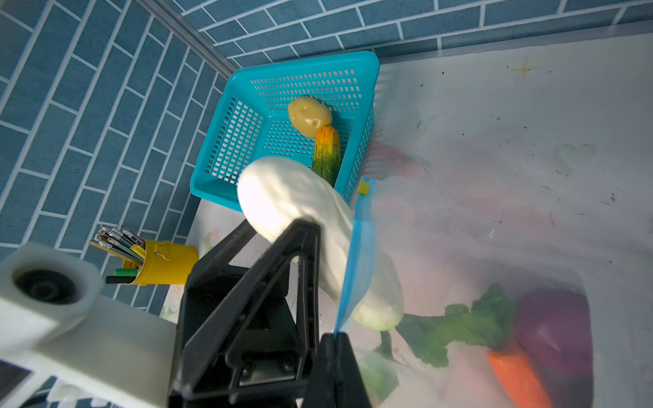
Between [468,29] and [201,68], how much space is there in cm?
63.3

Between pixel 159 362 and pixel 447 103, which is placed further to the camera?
pixel 447 103

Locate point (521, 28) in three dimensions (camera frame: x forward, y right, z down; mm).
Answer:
(347, 284, -262)

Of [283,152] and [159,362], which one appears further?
[283,152]

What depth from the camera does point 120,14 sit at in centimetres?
47.8

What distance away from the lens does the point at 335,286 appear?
12.7 centimetres

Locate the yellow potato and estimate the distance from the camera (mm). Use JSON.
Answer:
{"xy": [310, 116], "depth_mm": 406}

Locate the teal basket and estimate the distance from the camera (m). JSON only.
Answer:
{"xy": [230, 141], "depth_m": 0.511}

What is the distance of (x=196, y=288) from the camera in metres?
0.14

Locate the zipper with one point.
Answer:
(361, 254)

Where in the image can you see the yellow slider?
(364,186)

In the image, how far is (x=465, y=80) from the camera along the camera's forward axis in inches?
14.38

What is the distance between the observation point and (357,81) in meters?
0.37

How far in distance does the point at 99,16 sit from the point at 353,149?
22.94 inches

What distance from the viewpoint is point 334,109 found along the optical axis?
1.484 ft

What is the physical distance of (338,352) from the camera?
8.1 cm

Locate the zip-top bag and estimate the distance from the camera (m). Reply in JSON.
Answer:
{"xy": [495, 230], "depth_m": 0.300}

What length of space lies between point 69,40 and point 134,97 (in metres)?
0.11

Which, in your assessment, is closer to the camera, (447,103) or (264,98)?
(447,103)

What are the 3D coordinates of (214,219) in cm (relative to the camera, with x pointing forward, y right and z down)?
(58.1, -29.6, 1.4)

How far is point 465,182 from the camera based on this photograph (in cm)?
33.0

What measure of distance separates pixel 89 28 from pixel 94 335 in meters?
0.64
